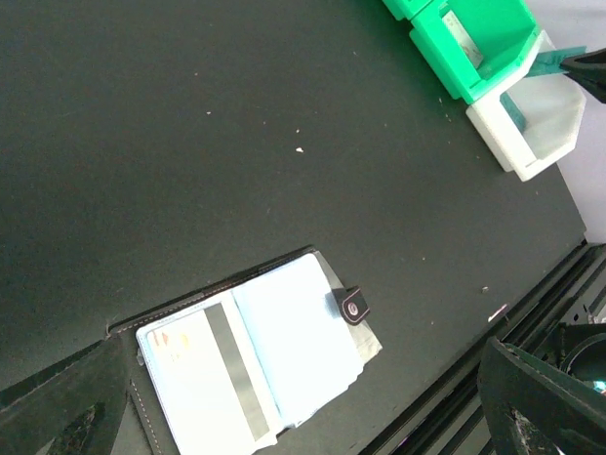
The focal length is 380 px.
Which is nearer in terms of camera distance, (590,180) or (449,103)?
(449,103)

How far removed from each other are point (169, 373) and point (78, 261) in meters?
0.08

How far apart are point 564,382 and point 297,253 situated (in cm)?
22.6

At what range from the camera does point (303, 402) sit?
0.806 ft

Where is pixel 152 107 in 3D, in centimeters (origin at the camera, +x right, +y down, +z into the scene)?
(-10.2, -8.1, 25.9)

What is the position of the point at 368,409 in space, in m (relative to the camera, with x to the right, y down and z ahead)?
(0.049, 0.137, 0.287)

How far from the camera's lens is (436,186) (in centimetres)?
41.3

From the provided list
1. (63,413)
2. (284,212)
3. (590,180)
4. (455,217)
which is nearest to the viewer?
(63,413)

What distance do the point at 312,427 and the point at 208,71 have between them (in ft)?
0.88

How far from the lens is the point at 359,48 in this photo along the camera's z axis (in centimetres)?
40.8

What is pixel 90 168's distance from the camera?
22.7 centimetres

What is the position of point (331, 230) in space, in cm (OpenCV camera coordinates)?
(2.3, 0.3, 31.6)

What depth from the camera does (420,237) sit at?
1.230ft

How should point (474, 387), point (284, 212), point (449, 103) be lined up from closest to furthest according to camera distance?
point (284, 212) → point (474, 387) → point (449, 103)

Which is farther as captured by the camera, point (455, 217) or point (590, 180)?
point (590, 180)

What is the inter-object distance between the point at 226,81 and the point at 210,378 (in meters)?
0.22

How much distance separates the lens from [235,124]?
0.29m

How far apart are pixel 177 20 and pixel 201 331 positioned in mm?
232

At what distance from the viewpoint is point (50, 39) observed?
0.23m

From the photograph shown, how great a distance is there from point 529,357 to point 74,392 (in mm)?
93

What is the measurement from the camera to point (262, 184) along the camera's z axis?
0.29m

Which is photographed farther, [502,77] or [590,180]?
[590,180]

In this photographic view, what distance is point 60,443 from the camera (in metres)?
0.08
